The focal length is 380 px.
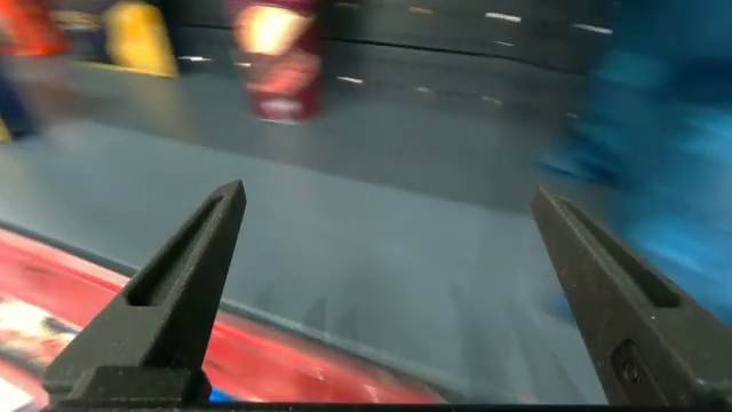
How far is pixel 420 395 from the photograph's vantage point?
168mm

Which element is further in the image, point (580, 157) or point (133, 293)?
point (580, 157)

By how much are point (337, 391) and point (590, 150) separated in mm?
238

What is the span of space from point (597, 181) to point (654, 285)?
0.742 ft

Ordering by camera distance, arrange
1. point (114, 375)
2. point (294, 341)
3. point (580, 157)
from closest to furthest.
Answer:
1. point (114, 375)
2. point (294, 341)
3. point (580, 157)

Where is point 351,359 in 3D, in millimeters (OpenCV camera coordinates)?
(-6, 73, 180)

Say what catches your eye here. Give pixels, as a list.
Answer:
- standing can (281, 63)

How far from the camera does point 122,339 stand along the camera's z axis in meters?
0.07

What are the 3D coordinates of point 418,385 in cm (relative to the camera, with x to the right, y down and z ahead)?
(2.4, 8.1, 17.0)

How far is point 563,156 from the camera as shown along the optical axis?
29.7cm

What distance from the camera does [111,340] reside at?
0.07m

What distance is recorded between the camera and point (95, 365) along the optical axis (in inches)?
2.46

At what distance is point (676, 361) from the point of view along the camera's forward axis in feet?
0.21

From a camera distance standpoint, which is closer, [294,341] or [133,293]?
[133,293]

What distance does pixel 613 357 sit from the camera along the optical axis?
83mm

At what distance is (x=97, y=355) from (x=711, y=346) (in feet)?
0.36

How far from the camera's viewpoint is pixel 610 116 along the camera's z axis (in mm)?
248
